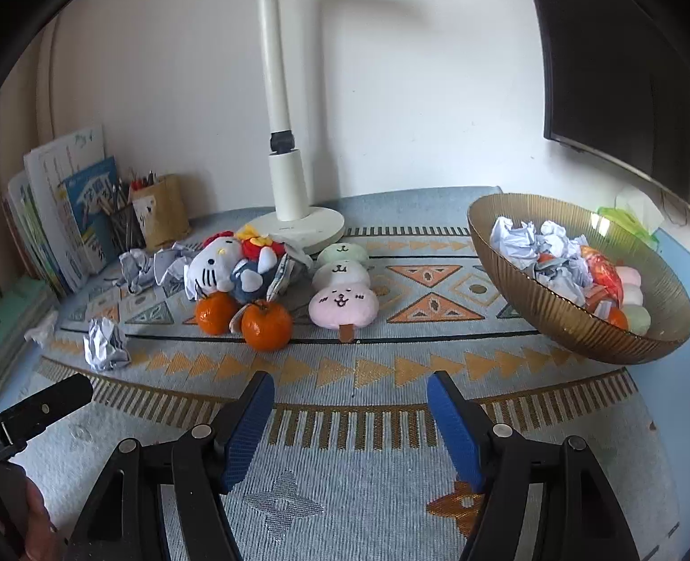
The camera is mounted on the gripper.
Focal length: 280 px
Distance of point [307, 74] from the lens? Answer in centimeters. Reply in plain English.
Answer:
It's roughly 34.2 cm from the lens.
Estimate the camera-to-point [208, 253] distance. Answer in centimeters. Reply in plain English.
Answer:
Point [208, 253] sits about 22.3 cm away.
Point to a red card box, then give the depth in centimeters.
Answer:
I can't tell, because I don't see any red card box.
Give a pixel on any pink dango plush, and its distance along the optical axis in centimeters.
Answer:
[343, 300], 21.2 cm
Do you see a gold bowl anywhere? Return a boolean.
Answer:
true
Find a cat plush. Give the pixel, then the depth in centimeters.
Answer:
[221, 266], 22.1 cm
